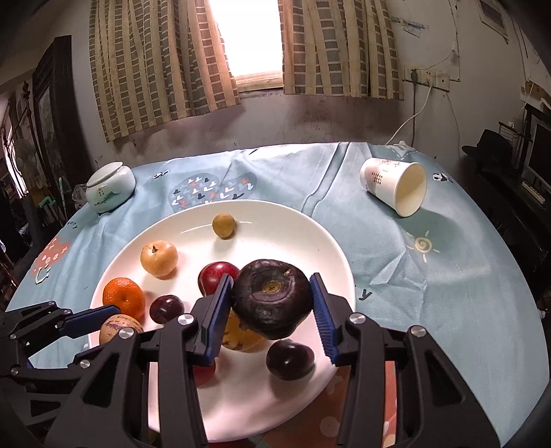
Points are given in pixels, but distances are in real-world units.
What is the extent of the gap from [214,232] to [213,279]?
0.107 metres

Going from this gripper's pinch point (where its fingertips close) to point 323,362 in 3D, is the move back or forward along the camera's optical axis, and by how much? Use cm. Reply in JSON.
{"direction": "back", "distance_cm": 2.1}

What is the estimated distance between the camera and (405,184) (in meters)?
0.222

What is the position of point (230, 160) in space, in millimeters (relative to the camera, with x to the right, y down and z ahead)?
(-90, -138, 430)

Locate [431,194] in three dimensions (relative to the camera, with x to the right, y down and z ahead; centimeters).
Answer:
(24.3, -4.7, 25.5)

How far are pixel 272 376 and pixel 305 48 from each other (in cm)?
88.7

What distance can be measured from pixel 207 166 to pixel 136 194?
6.87 inches

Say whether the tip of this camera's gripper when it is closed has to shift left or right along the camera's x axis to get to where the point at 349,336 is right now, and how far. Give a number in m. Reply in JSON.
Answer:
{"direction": "right", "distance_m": 0.028}

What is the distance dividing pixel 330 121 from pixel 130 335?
0.956 metres

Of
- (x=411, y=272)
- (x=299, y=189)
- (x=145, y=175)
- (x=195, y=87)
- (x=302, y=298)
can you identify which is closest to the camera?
(x=302, y=298)

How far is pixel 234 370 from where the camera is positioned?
129 mm

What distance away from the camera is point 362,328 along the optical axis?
6.7cm

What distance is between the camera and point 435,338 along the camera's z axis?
114 mm

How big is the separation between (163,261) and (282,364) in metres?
0.155

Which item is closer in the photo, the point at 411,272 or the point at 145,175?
the point at 411,272

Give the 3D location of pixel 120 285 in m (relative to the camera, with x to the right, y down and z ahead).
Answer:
(-0.141, 0.056, 0.153)

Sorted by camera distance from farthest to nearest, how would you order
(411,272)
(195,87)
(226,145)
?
(226,145)
(195,87)
(411,272)

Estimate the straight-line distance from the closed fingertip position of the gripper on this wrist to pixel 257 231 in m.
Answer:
0.121

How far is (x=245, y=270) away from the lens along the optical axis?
0.114 metres

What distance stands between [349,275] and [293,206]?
0.495 ft

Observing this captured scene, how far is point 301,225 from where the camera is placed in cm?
21.8

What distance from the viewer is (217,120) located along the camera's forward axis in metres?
0.892

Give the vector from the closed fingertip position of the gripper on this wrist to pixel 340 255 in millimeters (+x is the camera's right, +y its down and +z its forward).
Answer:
(56, -11, 43)

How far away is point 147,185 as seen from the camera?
427mm

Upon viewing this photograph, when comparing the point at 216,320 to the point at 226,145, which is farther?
the point at 226,145

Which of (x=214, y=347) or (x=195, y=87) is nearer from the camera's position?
(x=214, y=347)

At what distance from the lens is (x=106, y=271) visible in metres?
0.183
